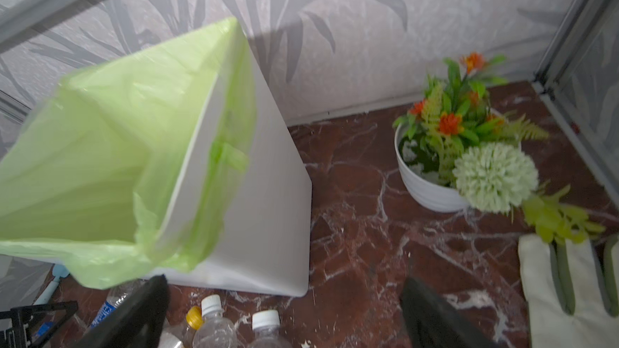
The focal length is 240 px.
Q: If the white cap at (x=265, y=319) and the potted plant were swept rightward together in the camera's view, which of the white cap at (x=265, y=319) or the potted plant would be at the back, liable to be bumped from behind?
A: the white cap
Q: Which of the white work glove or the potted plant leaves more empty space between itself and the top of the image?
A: the white work glove
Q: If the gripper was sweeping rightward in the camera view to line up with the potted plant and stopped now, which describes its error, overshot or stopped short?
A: stopped short
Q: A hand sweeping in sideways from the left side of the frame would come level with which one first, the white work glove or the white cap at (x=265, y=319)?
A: the white cap
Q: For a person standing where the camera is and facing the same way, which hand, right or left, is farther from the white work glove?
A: left
